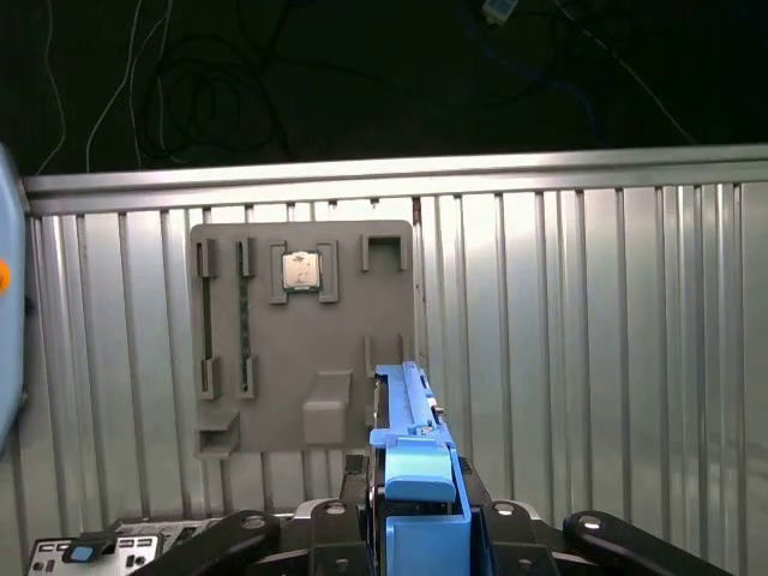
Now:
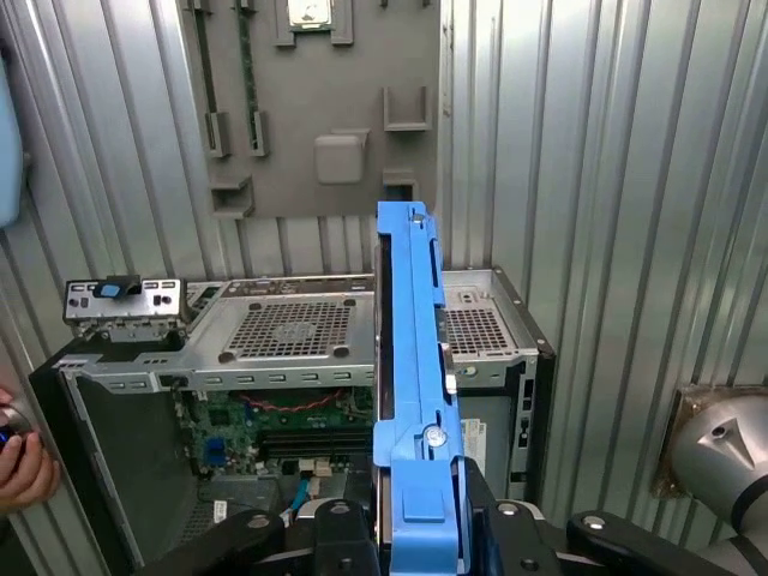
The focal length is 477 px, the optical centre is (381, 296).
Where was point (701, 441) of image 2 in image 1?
out of view
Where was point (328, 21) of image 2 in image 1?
[316, 284]
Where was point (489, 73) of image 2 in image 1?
[458, 323]
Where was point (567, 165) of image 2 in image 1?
[536, 397]
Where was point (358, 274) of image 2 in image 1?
hidden
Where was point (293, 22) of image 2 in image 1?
[287, 285]
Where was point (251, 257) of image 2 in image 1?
[232, 492]
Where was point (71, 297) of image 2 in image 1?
[37, 559]
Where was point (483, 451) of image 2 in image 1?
out of view
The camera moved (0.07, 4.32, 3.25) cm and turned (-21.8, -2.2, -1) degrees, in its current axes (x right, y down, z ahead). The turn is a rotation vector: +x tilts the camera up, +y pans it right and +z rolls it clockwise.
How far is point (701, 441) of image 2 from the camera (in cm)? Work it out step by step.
In image 1: out of view, so can't triangulate
Depth by eye ~ 51.7 cm
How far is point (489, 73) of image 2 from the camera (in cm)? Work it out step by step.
In image 1: (458, 323)
Lens distortion: small
With the camera's turn undone = (458, 323) rotated by (21.8, 2.2, 1) degrees = (483, 137)
Disparity in y = 137 - 73 = 64 px
Pixels from centre = 137 - 296 = -159 px
Depth = (focal length * move down - pixels from centre * move ahead) / disparity = (477 * 4.32 - (-159) * 3.25) / 64 = (2060.64 - (-516.75)) / 64 = 2577.39 / 64 = 40.3 cm
